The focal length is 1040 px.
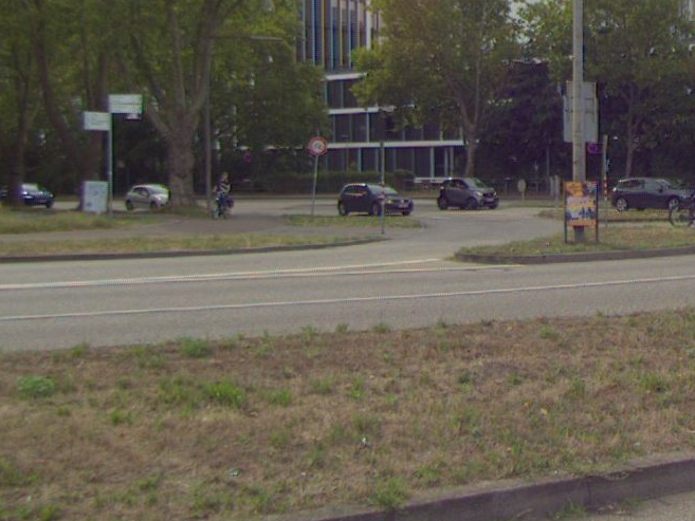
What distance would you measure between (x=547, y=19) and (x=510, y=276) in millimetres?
47579

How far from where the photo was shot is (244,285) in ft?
45.8

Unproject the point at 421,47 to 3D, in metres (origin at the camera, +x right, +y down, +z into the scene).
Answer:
(4.98, -13.69, 69.72)

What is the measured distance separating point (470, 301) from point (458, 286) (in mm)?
1648

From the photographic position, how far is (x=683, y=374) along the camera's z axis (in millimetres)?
6735

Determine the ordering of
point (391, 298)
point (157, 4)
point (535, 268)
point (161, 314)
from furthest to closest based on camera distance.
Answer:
point (157, 4) → point (535, 268) → point (391, 298) → point (161, 314)

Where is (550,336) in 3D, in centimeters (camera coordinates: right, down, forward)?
(154, 56, 783)

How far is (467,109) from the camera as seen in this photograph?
231ft

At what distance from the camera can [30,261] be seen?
19482 mm

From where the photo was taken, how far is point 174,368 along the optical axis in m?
6.78

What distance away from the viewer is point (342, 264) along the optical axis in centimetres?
1743

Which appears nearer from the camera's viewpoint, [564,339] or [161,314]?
[564,339]

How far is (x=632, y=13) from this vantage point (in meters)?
55.4

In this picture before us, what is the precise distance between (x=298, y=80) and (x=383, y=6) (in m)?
18.0

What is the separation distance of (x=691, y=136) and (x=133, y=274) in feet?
153

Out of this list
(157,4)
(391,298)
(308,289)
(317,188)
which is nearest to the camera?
(391,298)

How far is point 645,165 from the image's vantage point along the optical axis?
202ft

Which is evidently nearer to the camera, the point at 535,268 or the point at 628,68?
the point at 535,268

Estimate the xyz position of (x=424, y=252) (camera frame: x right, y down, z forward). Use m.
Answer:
(1.55, -0.16, 20.70)

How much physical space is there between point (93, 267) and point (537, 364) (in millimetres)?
11844

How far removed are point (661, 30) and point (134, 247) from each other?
44.0 metres

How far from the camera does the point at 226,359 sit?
23.0 ft
